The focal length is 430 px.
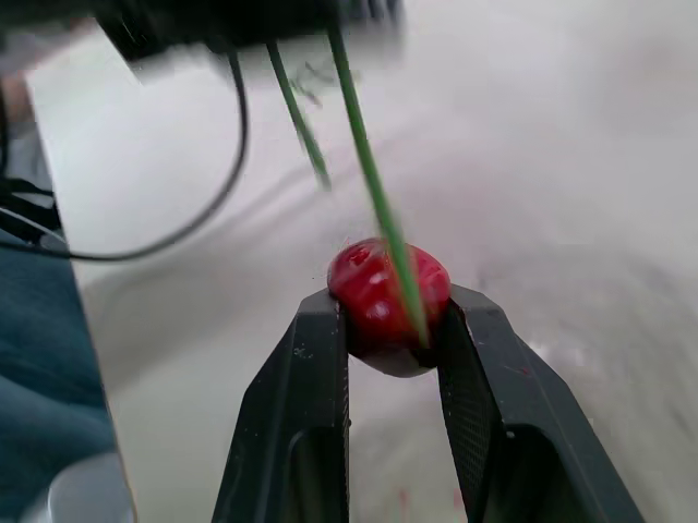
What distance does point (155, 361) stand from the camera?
0.248m

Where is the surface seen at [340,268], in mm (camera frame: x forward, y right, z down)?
(85, -2, 1)

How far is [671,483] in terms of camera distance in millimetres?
151

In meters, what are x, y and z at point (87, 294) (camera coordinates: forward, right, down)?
(0.293, -0.178, 0.022)

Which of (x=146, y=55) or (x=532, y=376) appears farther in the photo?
(x=146, y=55)

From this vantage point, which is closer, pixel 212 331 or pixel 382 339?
pixel 382 339

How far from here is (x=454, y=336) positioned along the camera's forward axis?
0.077 metres

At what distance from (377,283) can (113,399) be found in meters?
0.228

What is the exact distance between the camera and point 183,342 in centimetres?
24.8

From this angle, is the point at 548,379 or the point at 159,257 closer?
the point at 548,379

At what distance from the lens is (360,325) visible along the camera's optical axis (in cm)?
8.0

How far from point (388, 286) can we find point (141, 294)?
0.244 meters

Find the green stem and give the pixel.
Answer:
[371,184]

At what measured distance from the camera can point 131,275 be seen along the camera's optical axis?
0.288 meters

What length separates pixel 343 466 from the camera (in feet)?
0.198

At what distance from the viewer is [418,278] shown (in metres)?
0.081
